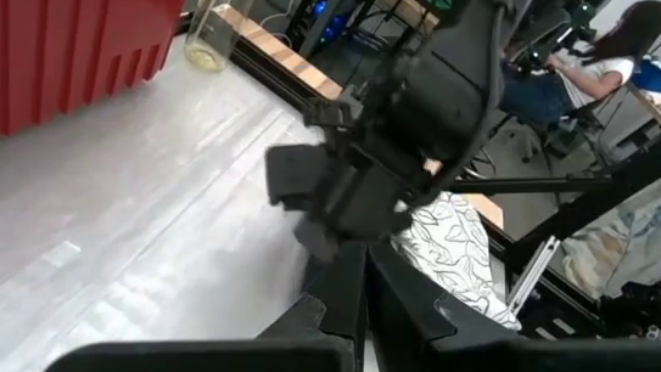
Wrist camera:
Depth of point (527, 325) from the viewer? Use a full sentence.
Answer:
The estimated depth of point (527, 325) from the camera is 790 mm.
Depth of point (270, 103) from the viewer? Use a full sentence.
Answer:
The estimated depth of point (270, 103) from the camera is 708 mm.
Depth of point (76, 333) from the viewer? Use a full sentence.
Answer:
The estimated depth of point (76, 333) from the camera is 327 mm.
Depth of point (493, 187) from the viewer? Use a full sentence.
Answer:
The estimated depth of point (493, 187) from the camera is 697 mm.
